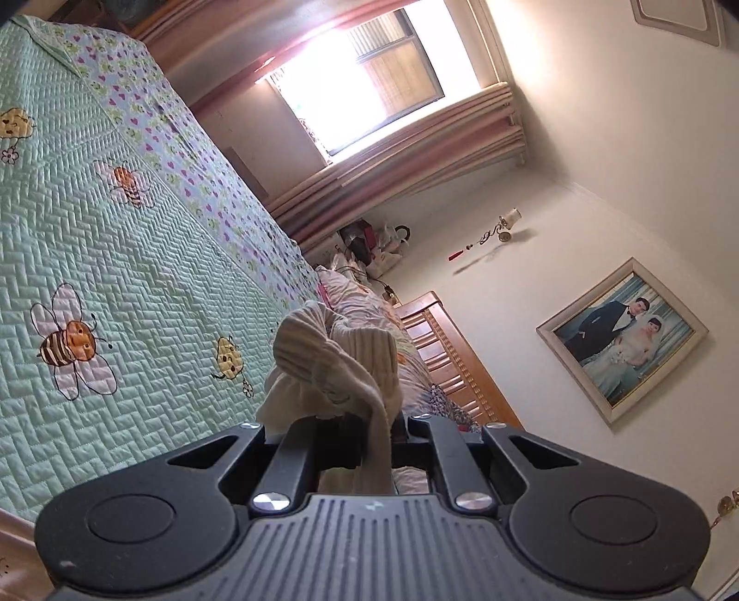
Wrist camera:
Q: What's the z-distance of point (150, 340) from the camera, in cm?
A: approximately 42.3 centimeters
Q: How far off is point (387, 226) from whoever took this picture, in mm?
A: approximately 2736 millimeters
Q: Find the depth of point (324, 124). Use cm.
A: approximately 230.9 centimeters
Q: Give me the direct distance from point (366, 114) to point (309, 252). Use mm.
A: approximately 1225 millimeters
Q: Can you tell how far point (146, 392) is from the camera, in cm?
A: approximately 36.5 centimeters
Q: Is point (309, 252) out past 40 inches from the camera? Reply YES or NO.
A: YES
